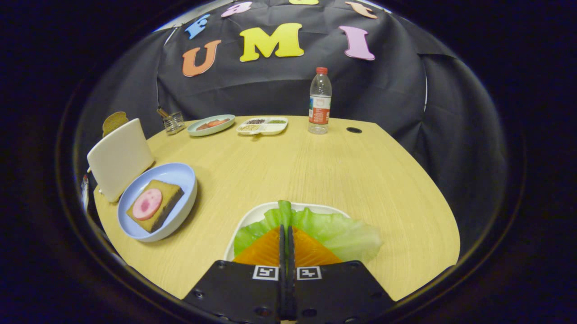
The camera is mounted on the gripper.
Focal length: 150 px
At what distance from the camera does the white tray at <252, 216> appear?
Answer: 178 millimetres
From the light blue round plate at <180, 173>, how far is the white tray at <252, 216>?
Answer: 208 millimetres
Distance of the light woodgrain table at <315, 171> from the lens?
Answer: 274 millimetres
